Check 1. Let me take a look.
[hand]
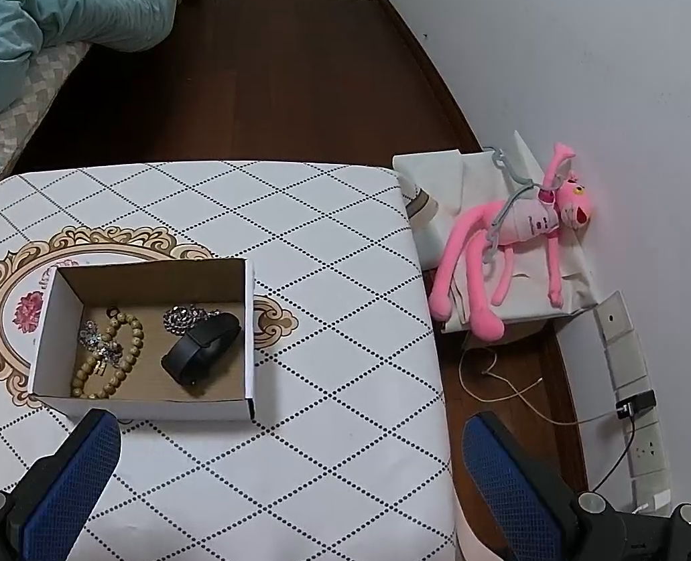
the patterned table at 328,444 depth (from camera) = 33.3 cm
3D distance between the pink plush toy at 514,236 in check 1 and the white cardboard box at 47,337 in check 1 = 79.5 cm
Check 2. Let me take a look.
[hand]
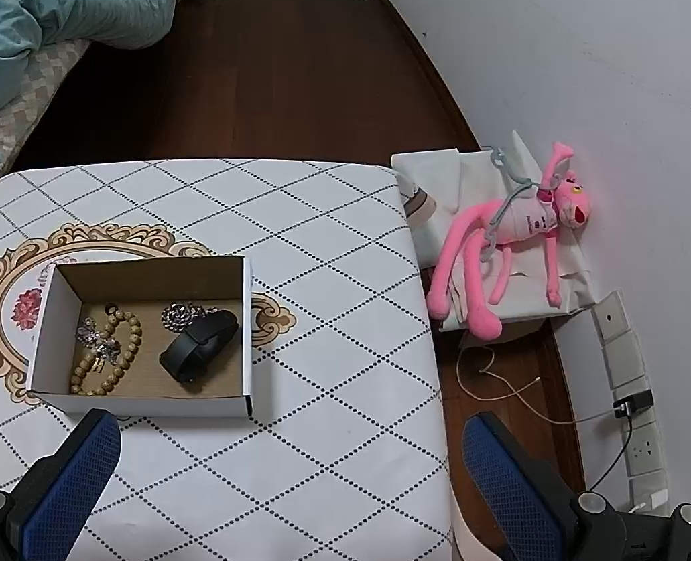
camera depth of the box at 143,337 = 34.9 cm
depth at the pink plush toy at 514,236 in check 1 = 79.1 cm
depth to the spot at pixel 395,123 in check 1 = 129.3 cm
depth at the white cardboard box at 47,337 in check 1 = 27.3 cm
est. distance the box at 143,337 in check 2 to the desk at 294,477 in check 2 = 18.8 cm
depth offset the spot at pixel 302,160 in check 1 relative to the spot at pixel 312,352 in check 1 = 75.4 cm
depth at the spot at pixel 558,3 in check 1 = 68.4 cm
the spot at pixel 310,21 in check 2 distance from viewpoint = 164.0 cm
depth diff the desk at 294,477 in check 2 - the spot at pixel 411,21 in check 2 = -124.3 cm
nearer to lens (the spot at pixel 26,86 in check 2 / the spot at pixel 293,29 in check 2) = the spot at pixel 26,86 in check 2
